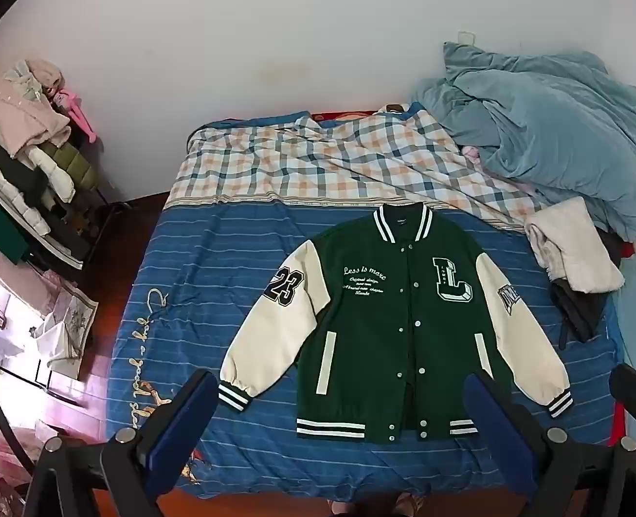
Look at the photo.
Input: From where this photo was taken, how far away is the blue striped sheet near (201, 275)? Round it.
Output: 85 centimeters
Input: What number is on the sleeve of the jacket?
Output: 23
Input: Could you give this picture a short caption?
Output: Varsity jacket laid out on a bed
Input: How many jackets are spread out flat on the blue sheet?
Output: There is one jacket spread out flat.
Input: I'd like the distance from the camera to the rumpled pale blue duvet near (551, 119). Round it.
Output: 61 centimeters
